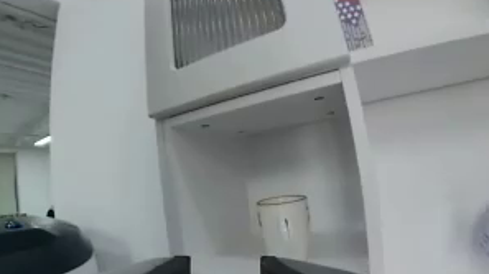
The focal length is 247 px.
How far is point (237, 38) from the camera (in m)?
0.323
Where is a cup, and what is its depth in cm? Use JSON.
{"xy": [282, 225], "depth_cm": 33.7}
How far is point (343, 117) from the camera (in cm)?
47.1
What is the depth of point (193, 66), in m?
0.352
